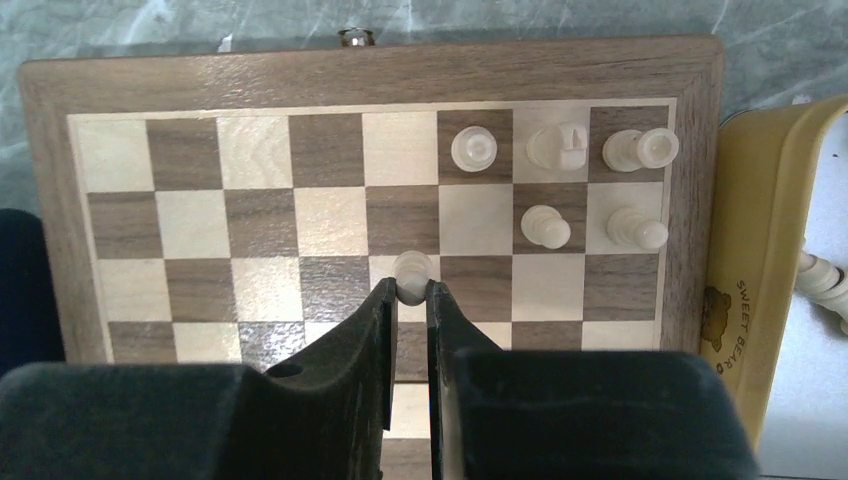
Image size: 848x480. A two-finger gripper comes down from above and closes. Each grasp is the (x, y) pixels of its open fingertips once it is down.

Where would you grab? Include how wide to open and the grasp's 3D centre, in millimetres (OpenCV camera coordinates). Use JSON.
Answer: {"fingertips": [[470, 102], [479, 196]], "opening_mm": 38, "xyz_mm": [17, -35, 175]}

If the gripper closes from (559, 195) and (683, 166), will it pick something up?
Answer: No

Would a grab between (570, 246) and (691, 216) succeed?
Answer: Yes

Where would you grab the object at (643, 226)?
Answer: [[604, 260], [653, 192]]

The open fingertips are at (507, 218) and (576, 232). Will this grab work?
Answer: Yes

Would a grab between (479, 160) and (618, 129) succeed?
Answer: Yes

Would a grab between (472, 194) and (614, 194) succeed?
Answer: No

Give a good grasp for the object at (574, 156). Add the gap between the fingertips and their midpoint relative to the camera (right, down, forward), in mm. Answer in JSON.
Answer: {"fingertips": [[503, 150], [593, 146]], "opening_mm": 34, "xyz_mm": [45, -34, 167]}

